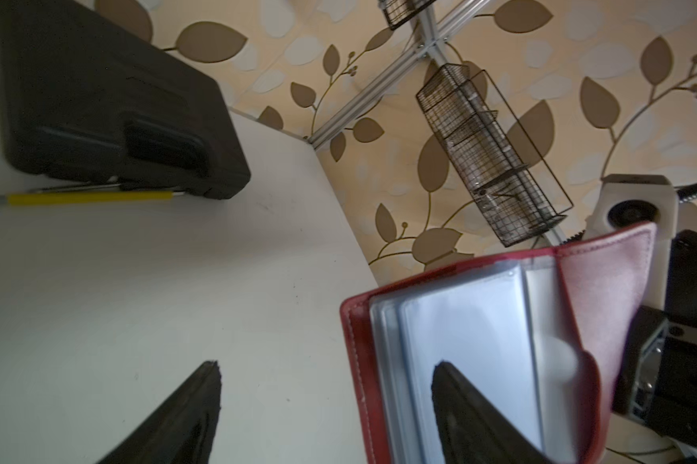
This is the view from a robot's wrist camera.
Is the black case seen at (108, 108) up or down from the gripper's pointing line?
For pointing at the black case seen at (108, 108), the required vertical shift in the tool frame is up.
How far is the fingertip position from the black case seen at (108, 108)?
The fingertips are 307 mm from the black case seen at (108, 108).
